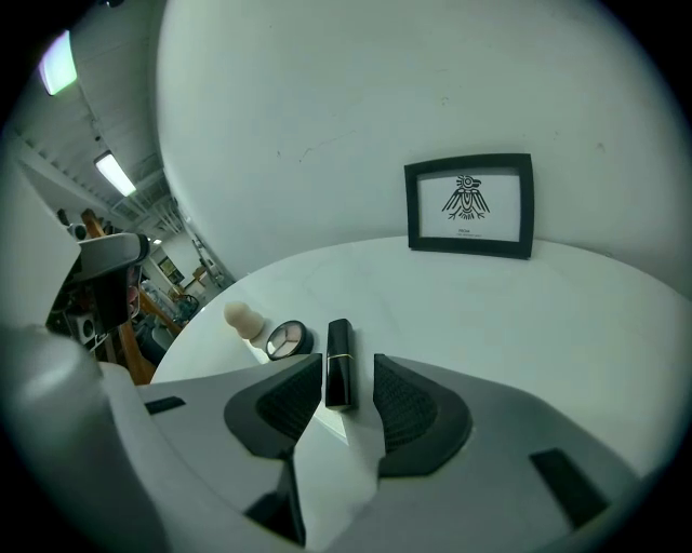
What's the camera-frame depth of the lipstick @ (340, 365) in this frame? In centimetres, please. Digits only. 12.6
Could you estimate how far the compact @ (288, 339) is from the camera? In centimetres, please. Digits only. 15.5
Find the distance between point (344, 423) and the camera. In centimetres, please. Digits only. 9.5
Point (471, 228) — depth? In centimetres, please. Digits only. 16.2
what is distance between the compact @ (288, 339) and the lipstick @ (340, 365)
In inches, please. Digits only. 2.4
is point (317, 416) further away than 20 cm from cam No
